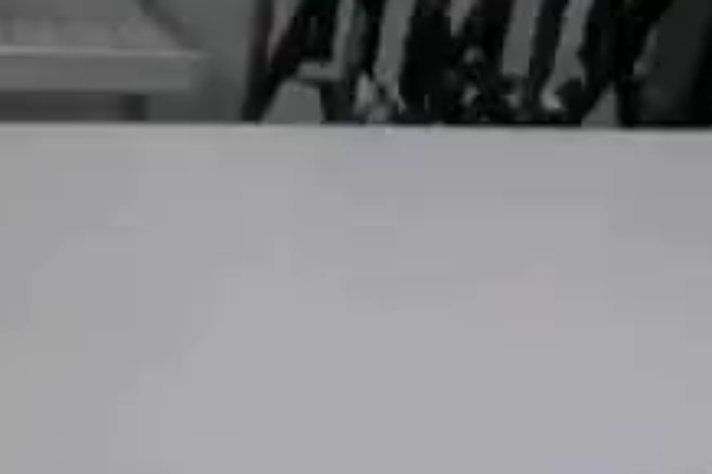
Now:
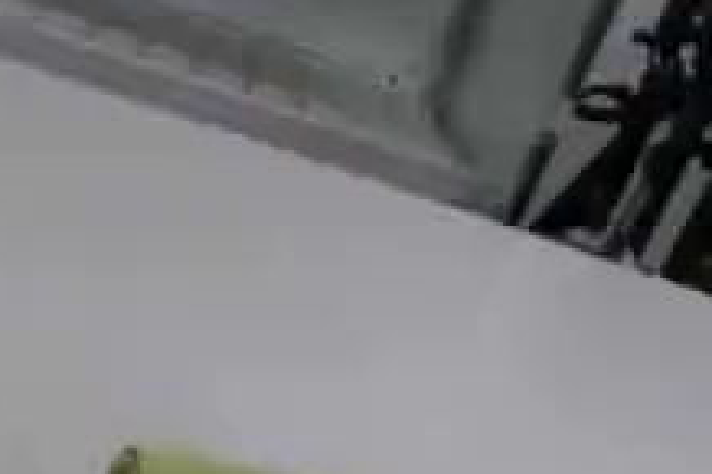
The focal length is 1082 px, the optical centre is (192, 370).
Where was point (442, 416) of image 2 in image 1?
[305, 394]
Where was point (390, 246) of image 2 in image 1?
[176, 203]
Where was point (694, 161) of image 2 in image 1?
out of view
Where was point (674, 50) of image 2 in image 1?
out of view
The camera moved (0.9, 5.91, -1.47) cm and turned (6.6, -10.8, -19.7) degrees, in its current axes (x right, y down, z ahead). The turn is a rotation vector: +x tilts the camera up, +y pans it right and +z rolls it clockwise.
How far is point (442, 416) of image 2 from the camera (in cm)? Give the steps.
Same point in image 1: (305, 394)
Lens distortion: small
Corrected for the turn = (305, 394) rotated by (-6.6, 10.8, 19.7) degrees = (479, 595)
Parallax in y = 595 − 416 = 179 px
Pixels from centre = 595 − 370 = 225 px
Depth = (focal length × move down − pixels from centre × move ahead) ÷ parallax = (1082 × 5.91 − 225 × (-1.47)) ÷ 179 = (6394.62 − (-330.75)) ÷ 179 = 6725.37 ÷ 179 = 37.6 cm
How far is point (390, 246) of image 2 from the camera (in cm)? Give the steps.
Same point in image 1: (176, 203)
Lens distortion: small
Corrected for the turn = (176, 203) rotated by (-6.6, 10.8, 19.7) degrees = (414, 364)
Parallax in y = 364 − 246 = 118 px
Pixels from centre = 364 − 370 = -6 px
Depth = (focal length × move down − pixels from centre × move ahead) ÷ parallax = (1082 × 5.91 − (-6) × (-1.47)) ÷ 118 = (6394.62 − 8.82) ÷ 118 = 6385.8 ÷ 118 = 54.1 cm
